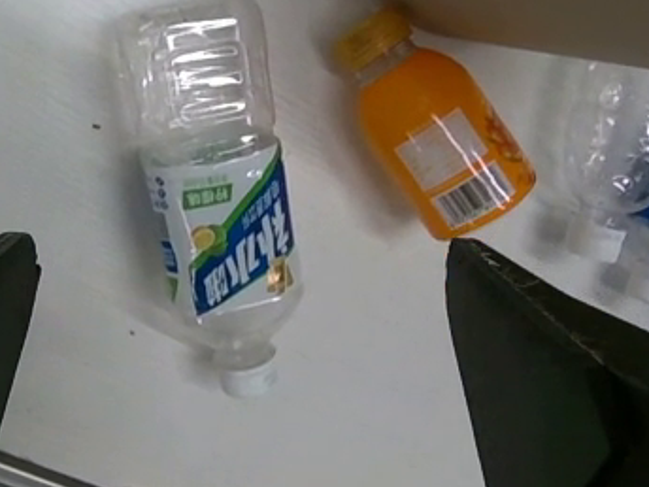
The bottle at (x=434, y=133) has a depth from the camera of 35.8 cm.
The side of the gripper that the bottle at (x=434, y=133) is on is the right.
